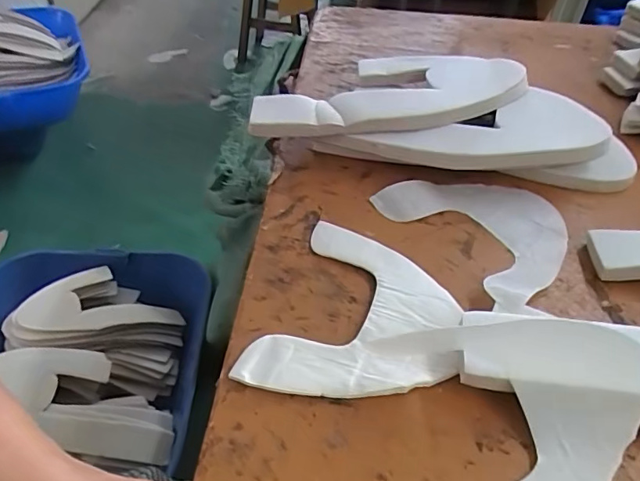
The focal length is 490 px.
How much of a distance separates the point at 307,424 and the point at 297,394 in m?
0.023

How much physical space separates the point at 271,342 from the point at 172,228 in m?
1.177

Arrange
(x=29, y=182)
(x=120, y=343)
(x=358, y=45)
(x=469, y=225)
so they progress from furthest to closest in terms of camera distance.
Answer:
(x=29, y=182), (x=120, y=343), (x=358, y=45), (x=469, y=225)

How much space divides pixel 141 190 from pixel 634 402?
153.6 cm

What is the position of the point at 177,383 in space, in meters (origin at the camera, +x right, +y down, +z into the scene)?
(-0.311, 0.311, 1.070)

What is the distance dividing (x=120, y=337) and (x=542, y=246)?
86.7 cm

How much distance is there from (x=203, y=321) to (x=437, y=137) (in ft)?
2.386

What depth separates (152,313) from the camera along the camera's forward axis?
111.4 cm

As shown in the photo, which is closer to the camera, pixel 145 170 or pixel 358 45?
pixel 358 45

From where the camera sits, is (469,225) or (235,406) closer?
(235,406)

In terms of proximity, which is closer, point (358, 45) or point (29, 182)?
point (358, 45)

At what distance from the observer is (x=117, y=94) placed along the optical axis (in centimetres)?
177.6

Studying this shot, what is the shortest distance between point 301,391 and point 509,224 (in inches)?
11.35

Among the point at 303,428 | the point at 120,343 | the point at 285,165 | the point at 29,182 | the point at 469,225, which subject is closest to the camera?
the point at 303,428

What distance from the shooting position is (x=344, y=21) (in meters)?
0.852

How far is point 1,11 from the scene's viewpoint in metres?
1.363

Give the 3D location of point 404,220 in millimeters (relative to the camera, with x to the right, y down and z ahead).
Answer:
(88, -21, 513)

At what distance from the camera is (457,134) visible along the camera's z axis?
554 millimetres

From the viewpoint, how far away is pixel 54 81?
1.366 metres

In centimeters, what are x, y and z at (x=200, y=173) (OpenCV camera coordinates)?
(-38.7, -21.7, 159.2)

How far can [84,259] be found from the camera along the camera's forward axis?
3.795 ft

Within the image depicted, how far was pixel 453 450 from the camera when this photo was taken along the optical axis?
0.347 m

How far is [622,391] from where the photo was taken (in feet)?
1.115
